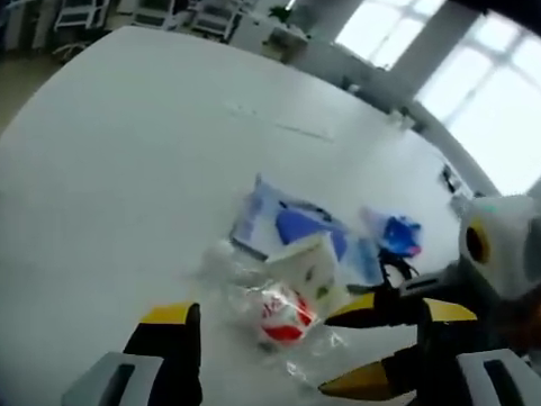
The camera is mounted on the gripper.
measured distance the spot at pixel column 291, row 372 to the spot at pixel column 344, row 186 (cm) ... 36.6
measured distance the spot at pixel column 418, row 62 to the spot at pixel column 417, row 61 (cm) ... 2.5
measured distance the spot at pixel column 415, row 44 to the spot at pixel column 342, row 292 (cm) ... 346.9
